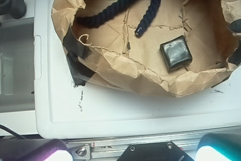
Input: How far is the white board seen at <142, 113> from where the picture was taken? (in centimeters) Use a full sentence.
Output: The camera sees the white board seen at <142, 113> at a depth of 29.1 cm.
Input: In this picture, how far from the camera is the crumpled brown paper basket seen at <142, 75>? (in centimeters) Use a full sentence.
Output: In camera coordinates, the crumpled brown paper basket seen at <142, 75> has a depth of 17.5 cm.
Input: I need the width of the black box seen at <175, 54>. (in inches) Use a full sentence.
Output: For the black box seen at <175, 54>, the width is 1.7 in.
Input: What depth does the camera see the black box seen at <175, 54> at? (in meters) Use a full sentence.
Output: Relative to the camera, the black box seen at <175, 54> sits at a depth of 0.274 m.
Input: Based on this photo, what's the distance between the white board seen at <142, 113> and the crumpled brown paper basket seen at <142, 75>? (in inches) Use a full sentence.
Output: Measured point to point, the white board seen at <142, 113> and the crumpled brown paper basket seen at <142, 75> are 5.1 in apart.
